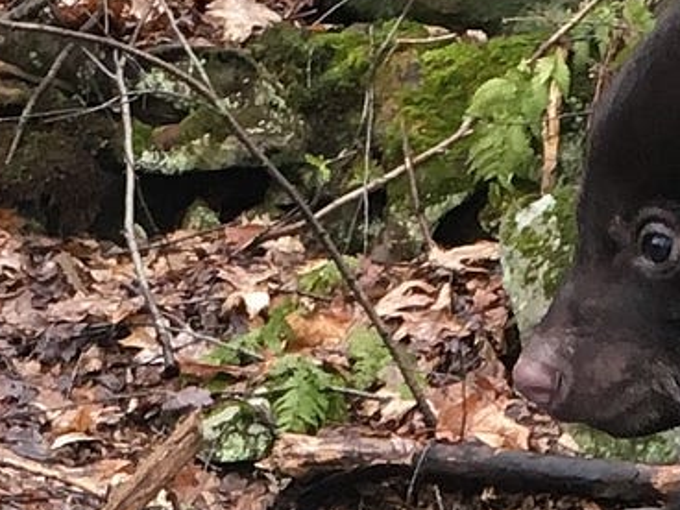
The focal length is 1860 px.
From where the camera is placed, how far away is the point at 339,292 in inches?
251

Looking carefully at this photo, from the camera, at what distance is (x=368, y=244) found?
22.7 feet

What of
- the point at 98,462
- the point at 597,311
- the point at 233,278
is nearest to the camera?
the point at 597,311

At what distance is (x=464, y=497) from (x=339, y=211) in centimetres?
262

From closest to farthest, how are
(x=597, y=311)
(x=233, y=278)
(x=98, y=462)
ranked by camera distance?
(x=597, y=311) < (x=98, y=462) < (x=233, y=278)

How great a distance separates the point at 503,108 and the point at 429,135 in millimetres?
990

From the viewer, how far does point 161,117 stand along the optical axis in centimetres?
764

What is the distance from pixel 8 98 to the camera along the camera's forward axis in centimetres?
760

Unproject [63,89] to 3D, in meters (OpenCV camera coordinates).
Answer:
(-1.16, -0.69, 7.77)

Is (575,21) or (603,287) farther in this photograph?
(575,21)

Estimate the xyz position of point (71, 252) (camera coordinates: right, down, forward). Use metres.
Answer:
(-1.08, -0.01, 7.41)

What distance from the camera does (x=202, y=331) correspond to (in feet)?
20.9

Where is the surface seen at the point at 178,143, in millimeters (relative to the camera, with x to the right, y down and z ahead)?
(-654, -448, 7451)

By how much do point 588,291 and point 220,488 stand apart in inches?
84.1

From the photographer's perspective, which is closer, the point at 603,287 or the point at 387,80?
the point at 603,287

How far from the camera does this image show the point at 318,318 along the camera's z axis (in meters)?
6.18

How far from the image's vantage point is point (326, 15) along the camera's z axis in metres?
7.97

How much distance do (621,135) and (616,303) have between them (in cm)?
25

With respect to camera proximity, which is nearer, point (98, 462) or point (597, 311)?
point (597, 311)

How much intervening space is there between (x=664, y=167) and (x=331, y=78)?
4.75 m

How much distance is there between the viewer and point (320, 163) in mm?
7207

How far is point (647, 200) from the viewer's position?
276 centimetres

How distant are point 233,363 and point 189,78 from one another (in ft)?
3.01
